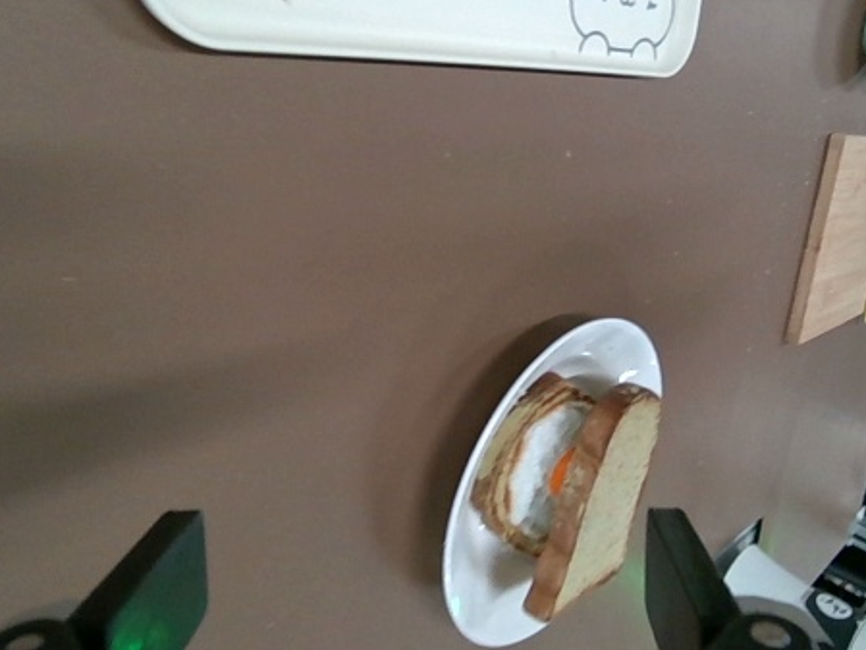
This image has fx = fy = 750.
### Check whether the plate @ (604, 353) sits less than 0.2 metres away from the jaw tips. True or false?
False.

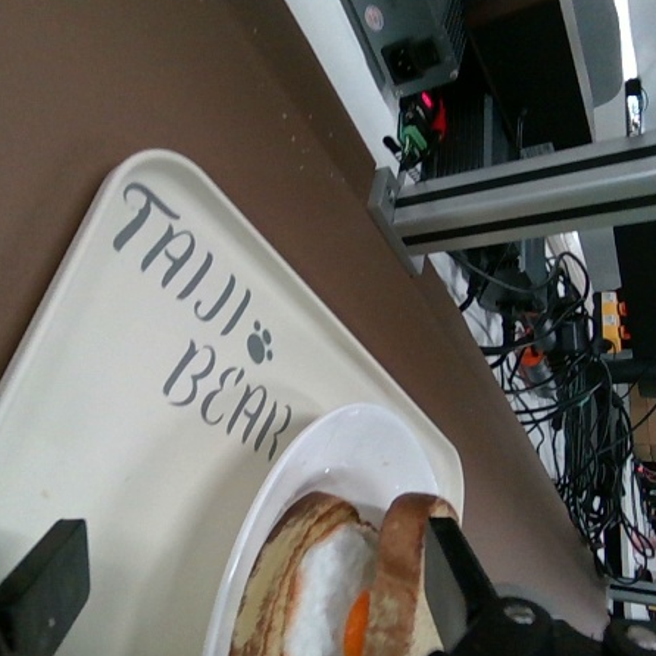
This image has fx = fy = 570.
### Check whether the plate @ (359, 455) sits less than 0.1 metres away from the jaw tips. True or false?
False.

